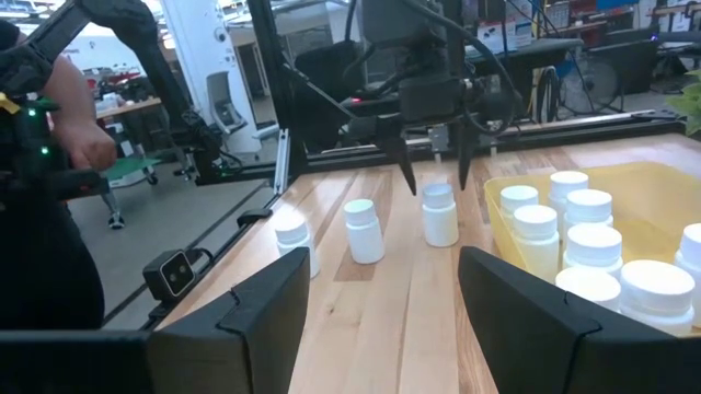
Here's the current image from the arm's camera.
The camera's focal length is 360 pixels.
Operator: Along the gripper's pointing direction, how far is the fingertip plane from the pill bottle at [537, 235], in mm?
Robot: 184 millimetres
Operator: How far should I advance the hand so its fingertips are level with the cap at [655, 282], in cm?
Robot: 9.1 centimetres
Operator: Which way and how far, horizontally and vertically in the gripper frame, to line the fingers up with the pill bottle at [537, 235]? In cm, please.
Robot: right by 15.1 centimetres / down by 8.4 centimetres
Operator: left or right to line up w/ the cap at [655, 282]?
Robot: right
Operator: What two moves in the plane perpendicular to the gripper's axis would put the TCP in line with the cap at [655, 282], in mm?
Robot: right by 177 millimetres / down by 69 millimetres
